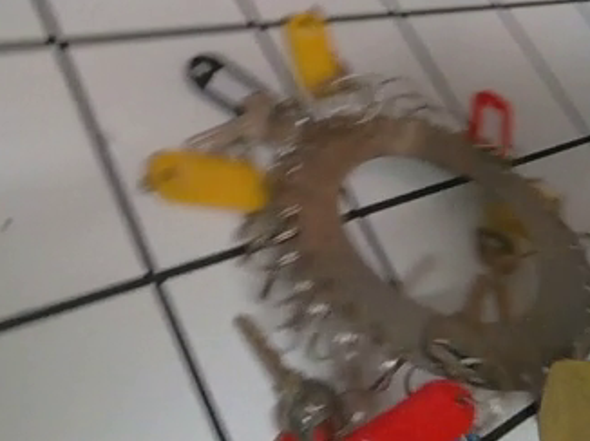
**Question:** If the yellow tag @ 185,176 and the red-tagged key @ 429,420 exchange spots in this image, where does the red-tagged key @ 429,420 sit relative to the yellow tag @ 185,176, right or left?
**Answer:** Left.

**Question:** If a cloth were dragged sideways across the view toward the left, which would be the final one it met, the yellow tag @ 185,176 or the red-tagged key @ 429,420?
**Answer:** The yellow tag.

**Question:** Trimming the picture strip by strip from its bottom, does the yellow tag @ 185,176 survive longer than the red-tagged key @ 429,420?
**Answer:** Yes.

